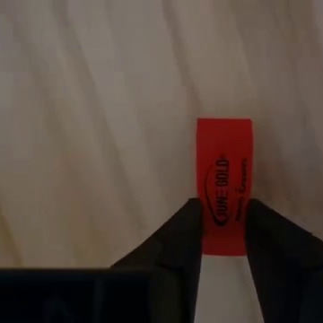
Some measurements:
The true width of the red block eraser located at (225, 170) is 2 cm.
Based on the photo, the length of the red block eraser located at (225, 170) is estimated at 5 cm.
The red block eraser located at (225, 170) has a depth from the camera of 10 cm.
